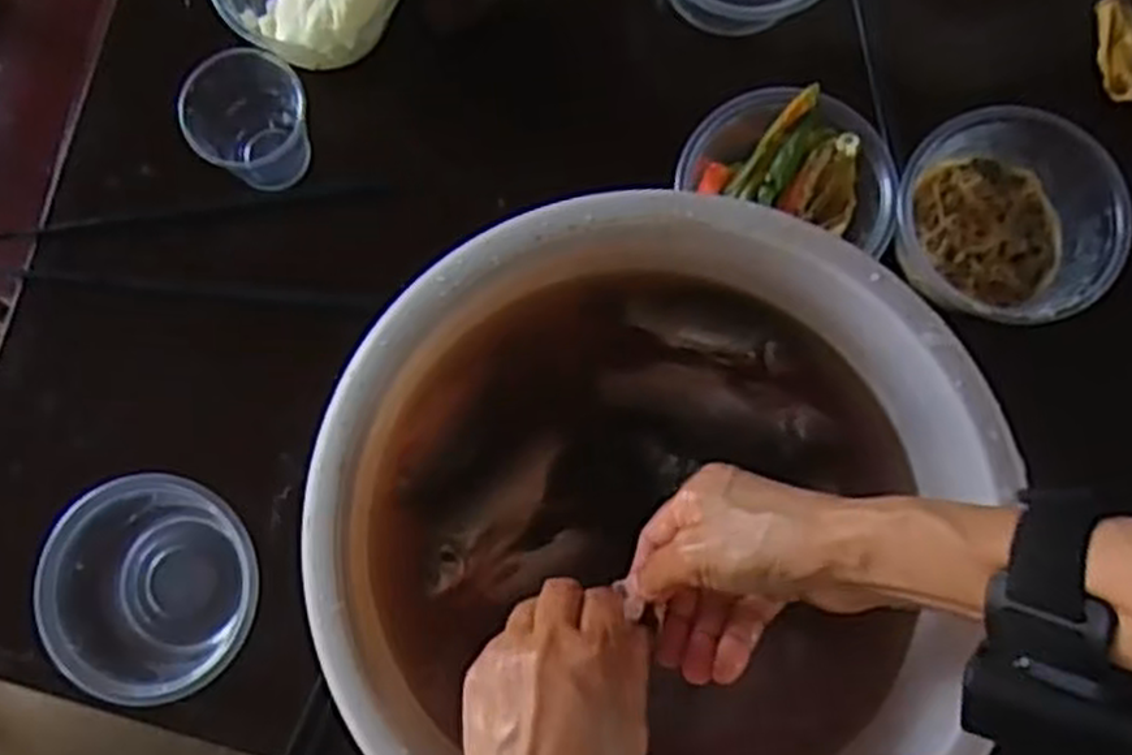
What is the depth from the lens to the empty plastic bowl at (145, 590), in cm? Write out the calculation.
Edges: (145, 473), (145, 708)
Physical span across the view ≈ 12.8 cm
Span in the image = 708 - 473 = 235 px
Focal length ≈ 970 px
Depth = focal length * physical span / span in the image = 970 * 12.8 / 235 = 52.8 cm
